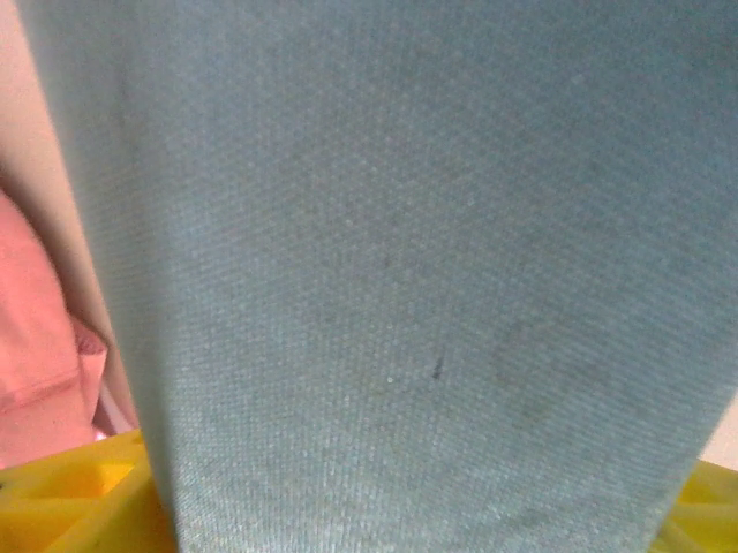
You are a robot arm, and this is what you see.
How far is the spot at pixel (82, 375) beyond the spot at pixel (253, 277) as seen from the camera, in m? 0.164 metres.
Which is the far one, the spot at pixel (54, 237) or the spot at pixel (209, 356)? The spot at pixel (54, 237).
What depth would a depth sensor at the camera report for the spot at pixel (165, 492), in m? 0.061 metres.
